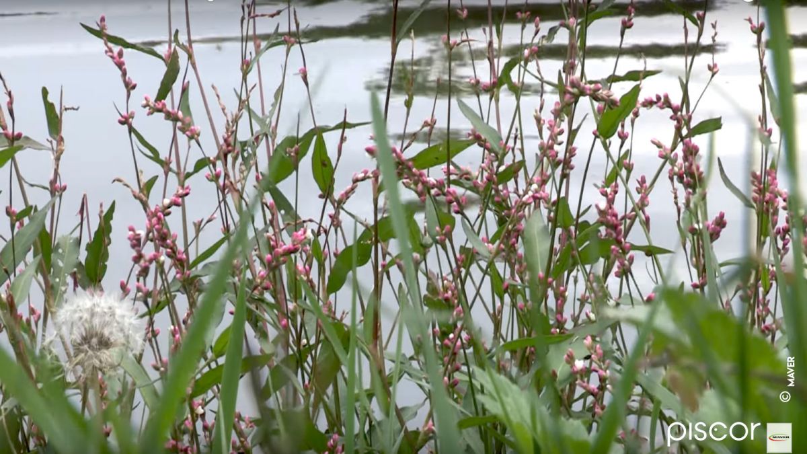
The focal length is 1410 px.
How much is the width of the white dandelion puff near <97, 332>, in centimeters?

about 4.6 cm

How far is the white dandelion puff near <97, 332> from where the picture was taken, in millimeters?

about 711 mm

